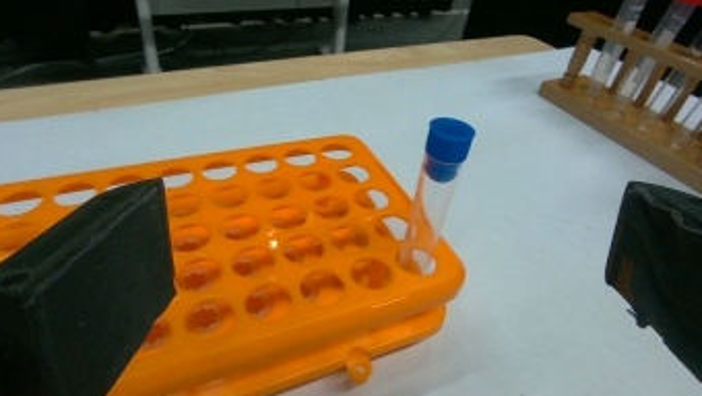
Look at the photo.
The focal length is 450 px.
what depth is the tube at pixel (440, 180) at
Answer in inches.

6.6 inches.

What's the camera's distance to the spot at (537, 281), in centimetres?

26.7 centimetres.

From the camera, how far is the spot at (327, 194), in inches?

9.1 inches.

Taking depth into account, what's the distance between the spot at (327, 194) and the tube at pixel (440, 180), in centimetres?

7.8 centimetres.

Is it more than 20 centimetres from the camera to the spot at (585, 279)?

Yes.

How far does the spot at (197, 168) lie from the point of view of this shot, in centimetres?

23.4 centimetres.

